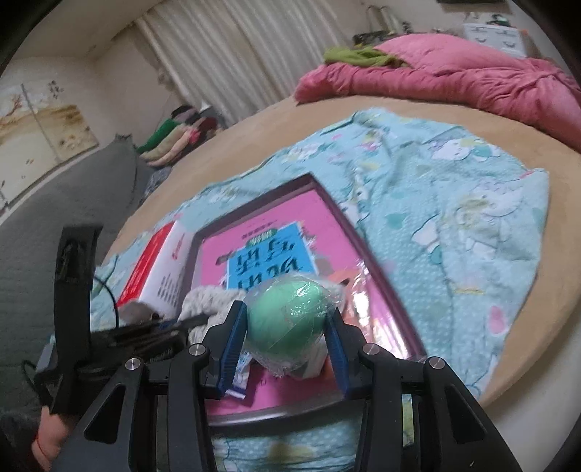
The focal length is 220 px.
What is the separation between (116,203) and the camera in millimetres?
1079

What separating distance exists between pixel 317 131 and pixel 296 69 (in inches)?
98.37

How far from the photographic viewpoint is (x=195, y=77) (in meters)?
1.941

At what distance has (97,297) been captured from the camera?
21.02 inches

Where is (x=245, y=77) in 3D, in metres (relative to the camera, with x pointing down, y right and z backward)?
(-2.068, -0.497, -2.093)

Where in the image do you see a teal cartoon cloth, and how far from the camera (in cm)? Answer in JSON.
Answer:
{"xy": [454, 203], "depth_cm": 19.5}

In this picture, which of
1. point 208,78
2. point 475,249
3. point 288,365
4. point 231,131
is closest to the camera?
point 288,365

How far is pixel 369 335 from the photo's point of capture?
6.20 inches

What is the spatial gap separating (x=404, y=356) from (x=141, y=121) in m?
3.175

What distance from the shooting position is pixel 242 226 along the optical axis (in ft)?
1.187

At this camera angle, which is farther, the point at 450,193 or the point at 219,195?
the point at 219,195

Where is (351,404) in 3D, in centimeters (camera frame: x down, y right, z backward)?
(11.4, 4.8, -13.0)

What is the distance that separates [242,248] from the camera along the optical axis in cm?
32.3

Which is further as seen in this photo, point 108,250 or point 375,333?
point 108,250

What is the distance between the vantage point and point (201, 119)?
204.8cm

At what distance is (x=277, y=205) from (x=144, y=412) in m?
0.334

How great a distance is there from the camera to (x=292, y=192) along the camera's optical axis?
35.1cm

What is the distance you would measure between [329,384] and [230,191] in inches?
18.77
